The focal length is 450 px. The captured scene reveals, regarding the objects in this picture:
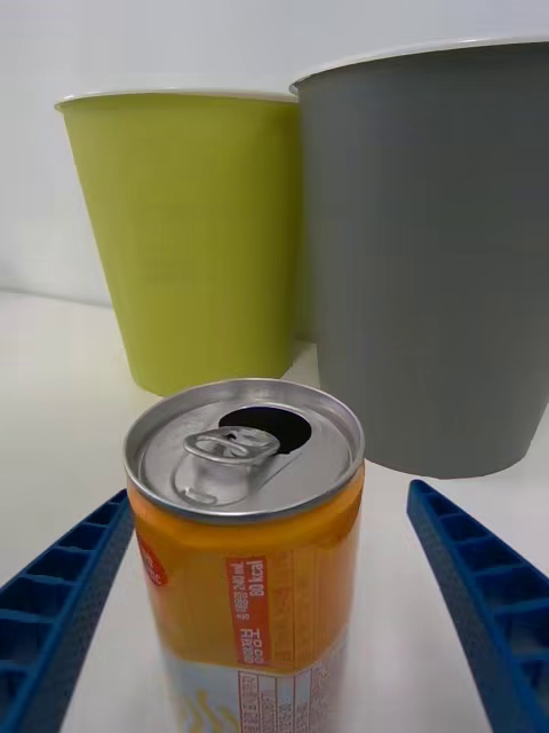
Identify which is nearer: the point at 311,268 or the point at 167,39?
the point at 311,268

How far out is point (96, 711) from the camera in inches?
6.51

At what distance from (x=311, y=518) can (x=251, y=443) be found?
2.4 centimetres

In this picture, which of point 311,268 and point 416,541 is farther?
point 311,268

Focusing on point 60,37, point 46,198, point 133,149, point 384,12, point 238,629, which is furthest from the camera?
point 46,198

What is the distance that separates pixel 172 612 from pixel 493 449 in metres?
0.246

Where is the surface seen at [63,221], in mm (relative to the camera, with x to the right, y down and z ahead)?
(-279, -200, 602)

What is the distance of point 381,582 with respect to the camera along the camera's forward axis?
214mm

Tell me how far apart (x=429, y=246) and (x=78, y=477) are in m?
0.254

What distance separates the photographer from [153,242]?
0.328 meters

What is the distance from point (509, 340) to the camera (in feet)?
0.789

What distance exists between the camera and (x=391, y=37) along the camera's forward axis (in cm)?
34.9

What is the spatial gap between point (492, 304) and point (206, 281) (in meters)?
0.199

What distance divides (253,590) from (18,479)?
0.269m

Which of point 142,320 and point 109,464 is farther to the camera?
point 142,320

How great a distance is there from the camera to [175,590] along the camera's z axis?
3.41 inches

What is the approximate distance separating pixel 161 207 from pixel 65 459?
0.616ft

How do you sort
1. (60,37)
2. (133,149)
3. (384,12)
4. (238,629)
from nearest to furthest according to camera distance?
(238,629) < (133,149) < (384,12) < (60,37)

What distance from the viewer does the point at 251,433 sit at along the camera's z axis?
0.102m

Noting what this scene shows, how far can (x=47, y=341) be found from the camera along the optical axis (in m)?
0.526

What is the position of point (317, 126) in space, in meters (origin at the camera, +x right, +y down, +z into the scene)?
(0.025, -0.130, 0.238)

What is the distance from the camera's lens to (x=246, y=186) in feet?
1.029

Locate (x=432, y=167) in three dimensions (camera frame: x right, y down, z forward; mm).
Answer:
(74, -92, 202)
